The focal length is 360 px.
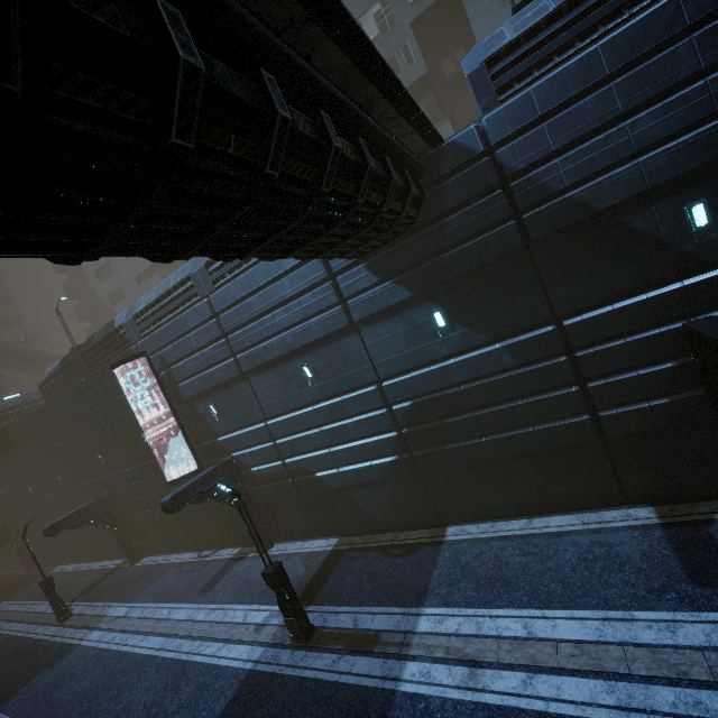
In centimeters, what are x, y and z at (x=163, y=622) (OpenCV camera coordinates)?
(-829, 1114, 1520)

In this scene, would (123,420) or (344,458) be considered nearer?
(344,458)

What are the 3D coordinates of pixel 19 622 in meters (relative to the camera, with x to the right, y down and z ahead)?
(-20.75, 16.09, 21.95)

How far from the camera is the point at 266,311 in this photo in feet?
47.1

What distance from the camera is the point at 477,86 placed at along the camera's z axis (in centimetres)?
990

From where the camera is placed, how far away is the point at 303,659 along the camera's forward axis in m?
10.3

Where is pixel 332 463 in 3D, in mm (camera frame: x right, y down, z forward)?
(-1091, 4339, 14852)

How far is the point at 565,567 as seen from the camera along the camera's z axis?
379 inches

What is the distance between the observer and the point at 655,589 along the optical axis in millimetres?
8094

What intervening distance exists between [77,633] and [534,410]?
76.3ft

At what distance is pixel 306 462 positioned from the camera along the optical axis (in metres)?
15.4

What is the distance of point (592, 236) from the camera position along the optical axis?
9.47 m

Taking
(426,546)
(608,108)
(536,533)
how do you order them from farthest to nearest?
(426,546)
(536,533)
(608,108)

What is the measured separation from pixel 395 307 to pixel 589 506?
8.77 m

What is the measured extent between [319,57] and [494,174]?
6.13 m

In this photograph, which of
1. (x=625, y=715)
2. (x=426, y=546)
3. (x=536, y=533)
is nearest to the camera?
(x=625, y=715)

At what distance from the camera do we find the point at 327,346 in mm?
13781

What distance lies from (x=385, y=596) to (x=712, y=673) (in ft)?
25.0

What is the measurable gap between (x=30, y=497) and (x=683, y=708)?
40.2 metres

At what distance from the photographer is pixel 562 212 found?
945cm

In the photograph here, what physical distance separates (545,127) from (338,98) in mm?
6318

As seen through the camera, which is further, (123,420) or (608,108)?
(123,420)

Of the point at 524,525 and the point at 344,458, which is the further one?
the point at 344,458
